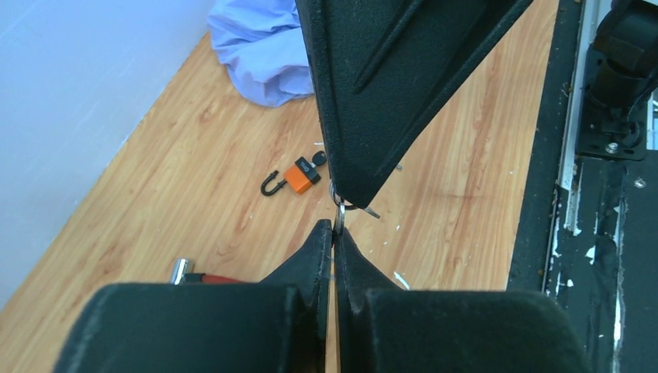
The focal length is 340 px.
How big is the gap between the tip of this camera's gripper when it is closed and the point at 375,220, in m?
0.308

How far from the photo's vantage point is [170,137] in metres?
0.634

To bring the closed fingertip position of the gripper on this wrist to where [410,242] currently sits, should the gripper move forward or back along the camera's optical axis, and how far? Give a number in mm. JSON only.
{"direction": "forward", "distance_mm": 276}

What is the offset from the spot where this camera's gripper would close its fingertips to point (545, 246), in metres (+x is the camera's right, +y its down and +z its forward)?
(0.245, 0.047, 0.236)

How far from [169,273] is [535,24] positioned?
2.284 feet

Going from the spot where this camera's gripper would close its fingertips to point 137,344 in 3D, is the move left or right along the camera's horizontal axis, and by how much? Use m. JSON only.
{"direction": "left", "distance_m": 0.018}

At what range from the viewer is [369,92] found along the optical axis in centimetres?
9.6

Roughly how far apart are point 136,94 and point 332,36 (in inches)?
28.13

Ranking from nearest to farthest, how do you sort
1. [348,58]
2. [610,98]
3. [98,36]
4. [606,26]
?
[348,58] < [606,26] < [610,98] < [98,36]

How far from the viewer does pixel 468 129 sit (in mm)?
482

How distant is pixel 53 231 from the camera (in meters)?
0.583

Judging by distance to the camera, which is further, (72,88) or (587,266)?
(72,88)

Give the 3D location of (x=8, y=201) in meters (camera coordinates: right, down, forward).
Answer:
(-0.510, 0.018, 0.519)

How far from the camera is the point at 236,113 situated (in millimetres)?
618

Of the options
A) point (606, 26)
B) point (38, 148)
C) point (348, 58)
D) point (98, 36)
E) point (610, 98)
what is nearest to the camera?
point (348, 58)

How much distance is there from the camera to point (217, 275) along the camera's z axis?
47.1 centimetres

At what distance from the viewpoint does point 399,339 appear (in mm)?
32

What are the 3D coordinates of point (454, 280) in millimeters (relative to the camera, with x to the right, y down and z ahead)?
(140, 105, 391)

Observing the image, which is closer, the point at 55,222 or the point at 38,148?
the point at 38,148

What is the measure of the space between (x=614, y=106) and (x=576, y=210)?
151 mm

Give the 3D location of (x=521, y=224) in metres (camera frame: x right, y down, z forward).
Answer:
(0.226, 0.041, 0.404)

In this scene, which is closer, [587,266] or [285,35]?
[587,266]

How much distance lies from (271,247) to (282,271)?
1.284 feet

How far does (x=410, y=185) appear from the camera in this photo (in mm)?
462

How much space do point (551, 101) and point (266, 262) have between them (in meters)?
0.461

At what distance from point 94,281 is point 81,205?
17.0cm

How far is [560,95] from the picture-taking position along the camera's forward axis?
473 millimetres
